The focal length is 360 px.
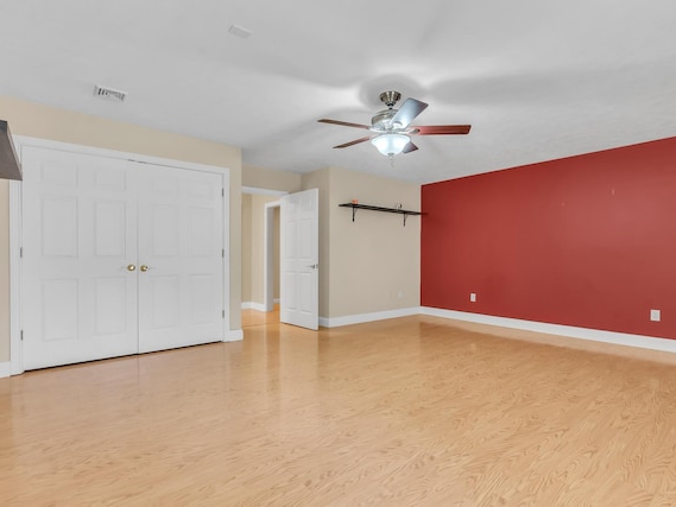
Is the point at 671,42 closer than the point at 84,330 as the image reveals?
Yes

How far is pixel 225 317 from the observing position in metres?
4.64

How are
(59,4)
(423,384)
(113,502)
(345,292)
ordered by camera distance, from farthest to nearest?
(345,292)
(423,384)
(59,4)
(113,502)

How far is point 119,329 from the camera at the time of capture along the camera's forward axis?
392 cm

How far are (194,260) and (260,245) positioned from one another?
3.05 meters

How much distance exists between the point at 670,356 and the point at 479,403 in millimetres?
2862

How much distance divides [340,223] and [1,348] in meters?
4.07

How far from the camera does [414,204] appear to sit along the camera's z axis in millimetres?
6796

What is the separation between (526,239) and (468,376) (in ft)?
9.94

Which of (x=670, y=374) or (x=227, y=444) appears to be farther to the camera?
(x=670, y=374)

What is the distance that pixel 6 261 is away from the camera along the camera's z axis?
3.34 metres

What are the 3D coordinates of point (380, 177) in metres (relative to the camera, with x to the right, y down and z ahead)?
(0.74, -1.30, 6.22)

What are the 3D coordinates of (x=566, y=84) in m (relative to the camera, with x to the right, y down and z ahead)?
(1.84, -1.36, 2.87)

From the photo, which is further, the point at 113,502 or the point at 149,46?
the point at 149,46

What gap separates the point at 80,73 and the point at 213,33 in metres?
1.31

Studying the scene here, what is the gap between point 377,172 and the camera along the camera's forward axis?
5.94 m

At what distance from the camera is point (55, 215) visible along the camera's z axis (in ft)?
11.7

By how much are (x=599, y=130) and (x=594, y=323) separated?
249 cm

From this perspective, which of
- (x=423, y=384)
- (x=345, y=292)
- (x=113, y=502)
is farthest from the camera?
(x=345, y=292)

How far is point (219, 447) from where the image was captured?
83.4 inches

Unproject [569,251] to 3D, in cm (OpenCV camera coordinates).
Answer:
(324, -3, 497)

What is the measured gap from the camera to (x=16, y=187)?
341 centimetres

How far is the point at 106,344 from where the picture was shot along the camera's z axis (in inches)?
151
